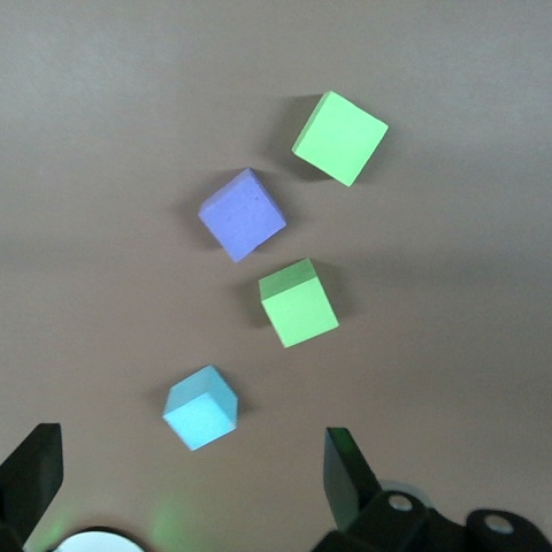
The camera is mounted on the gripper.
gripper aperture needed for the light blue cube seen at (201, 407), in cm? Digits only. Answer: 8.5
